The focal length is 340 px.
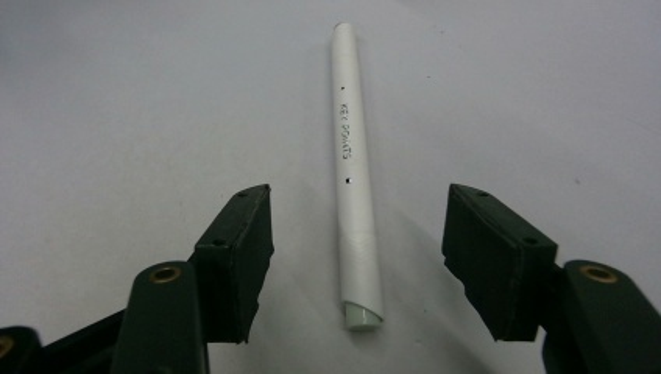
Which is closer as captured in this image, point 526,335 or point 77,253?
point 526,335

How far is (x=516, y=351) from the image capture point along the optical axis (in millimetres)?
100

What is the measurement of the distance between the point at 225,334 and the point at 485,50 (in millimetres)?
179

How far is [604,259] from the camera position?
113 millimetres

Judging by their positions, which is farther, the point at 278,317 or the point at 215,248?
the point at 278,317

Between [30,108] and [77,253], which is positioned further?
[30,108]

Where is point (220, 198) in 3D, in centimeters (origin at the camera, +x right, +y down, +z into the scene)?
(-4.2, 0.5, 13.1)

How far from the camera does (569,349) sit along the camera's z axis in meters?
0.058

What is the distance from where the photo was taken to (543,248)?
6.4 cm

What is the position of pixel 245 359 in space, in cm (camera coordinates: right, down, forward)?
(-2.5, 5.2, 10.1)

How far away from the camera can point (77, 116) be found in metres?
0.159

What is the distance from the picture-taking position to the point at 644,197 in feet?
0.413

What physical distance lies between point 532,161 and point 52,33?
26.4cm

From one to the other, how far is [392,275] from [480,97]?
0.317ft

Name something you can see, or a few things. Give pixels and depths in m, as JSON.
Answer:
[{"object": "white pen", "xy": [353, 179], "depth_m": 0.120}]

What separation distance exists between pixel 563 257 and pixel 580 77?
0.329 ft

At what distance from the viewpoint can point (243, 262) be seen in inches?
2.75

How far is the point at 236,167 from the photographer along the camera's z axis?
0.458 ft
